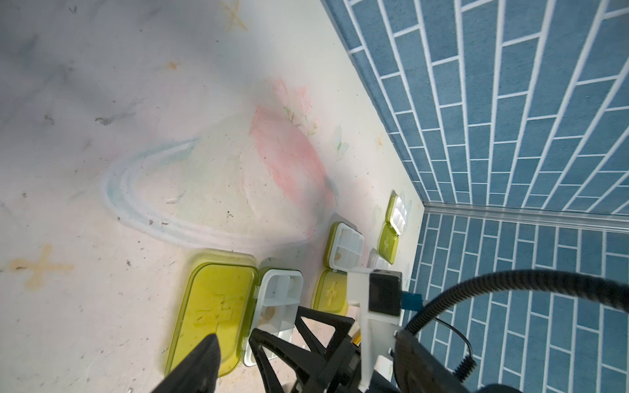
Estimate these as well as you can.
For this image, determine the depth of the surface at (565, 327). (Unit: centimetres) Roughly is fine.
56 centimetres

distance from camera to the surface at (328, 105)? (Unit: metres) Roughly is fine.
0.31 metres

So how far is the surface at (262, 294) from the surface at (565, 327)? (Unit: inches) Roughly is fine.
32 inches

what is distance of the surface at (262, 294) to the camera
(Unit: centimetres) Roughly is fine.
24 centimetres

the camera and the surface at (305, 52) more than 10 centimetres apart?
Yes

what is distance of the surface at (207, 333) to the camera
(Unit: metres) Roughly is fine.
0.20 metres

